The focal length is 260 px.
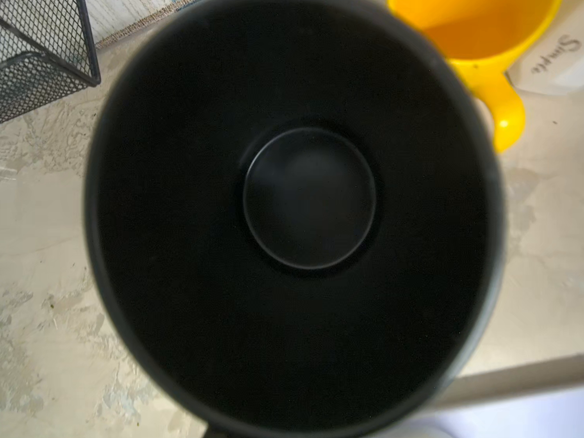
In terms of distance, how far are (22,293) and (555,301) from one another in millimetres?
501

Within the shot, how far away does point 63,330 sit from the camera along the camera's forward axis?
0.884ft

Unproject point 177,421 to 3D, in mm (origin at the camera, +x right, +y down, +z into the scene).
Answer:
(-105, 173, 241)

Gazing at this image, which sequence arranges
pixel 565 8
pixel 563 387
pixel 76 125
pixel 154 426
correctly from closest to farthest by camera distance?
pixel 565 8
pixel 563 387
pixel 154 426
pixel 76 125

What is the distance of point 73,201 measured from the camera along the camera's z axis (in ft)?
0.92

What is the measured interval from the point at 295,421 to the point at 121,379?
28.0 centimetres

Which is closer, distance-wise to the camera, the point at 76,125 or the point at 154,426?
the point at 154,426

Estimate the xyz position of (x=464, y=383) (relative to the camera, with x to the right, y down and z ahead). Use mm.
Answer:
(131, 116, 206)

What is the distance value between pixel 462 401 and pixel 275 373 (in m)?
0.21

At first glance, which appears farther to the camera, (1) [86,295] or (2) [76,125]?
(2) [76,125]

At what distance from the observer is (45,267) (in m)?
0.28

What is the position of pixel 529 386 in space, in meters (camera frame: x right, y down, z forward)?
(0.172, 0.113, 0.199)

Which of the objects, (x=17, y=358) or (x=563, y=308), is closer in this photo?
(x=563, y=308)

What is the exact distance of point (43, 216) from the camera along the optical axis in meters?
0.29

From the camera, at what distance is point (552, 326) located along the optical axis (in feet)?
0.66

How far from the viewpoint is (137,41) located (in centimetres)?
28.5

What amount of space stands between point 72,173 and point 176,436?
276mm

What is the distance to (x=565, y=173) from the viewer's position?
0.21 m

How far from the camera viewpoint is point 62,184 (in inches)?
11.28

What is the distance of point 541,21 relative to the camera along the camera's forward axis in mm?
129

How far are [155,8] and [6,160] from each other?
250 mm

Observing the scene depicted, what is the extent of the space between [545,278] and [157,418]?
1.127 ft

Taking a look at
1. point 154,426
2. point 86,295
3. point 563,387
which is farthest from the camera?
point 86,295
